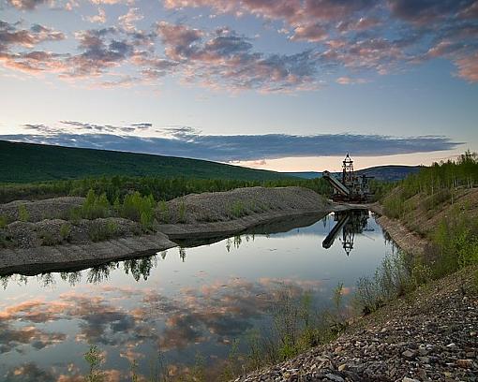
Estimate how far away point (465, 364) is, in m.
9.195
